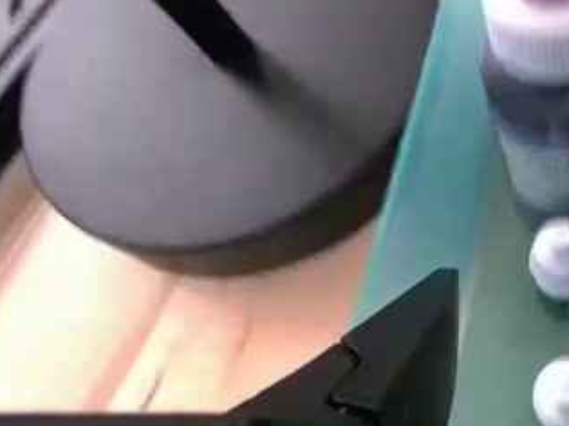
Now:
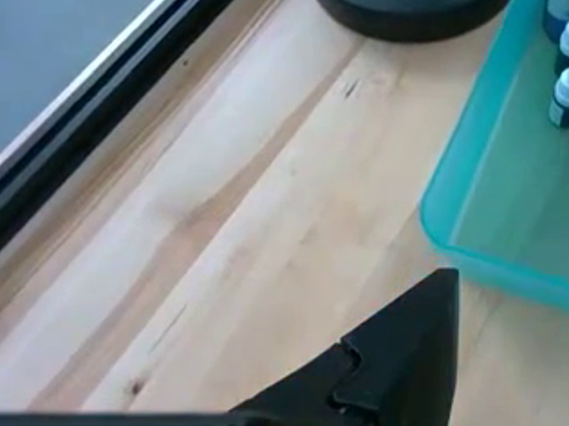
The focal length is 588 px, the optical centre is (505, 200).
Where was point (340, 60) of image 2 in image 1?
[139, 324]
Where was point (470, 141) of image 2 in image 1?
out of view
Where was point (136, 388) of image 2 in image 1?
out of view
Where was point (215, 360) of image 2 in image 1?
out of view
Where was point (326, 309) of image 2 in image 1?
out of view
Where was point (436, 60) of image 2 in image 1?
[306, 297]
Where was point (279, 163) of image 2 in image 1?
out of view
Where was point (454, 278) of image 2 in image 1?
on the gripper
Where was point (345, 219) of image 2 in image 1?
out of view
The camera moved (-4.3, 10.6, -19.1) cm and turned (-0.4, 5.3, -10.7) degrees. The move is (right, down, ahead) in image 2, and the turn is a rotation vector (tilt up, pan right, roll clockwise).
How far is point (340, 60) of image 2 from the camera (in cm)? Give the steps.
Match in image 1: (139, 324)
Lens distortion: small
With the camera's turn undone = (139, 324) rotated by (0.4, -5.3, 10.7) degrees = (41, 248)
Shift in x = 41 - 340 = -299 px
Pixels from centre = 41 - 505 = -464 px
Depth = (focal length × move right - pixels from centre × move ahead) / shift = (588 × (-4.3) - (-464) × (-19.1)) / (-299) = (-2528.4 - 8862.4) / (-299) = -11390.8 / (-299) = 38.1 cm
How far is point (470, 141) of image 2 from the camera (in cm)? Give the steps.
Match in image 1: out of view, so can't triangulate
Depth ≈ 34.9 cm
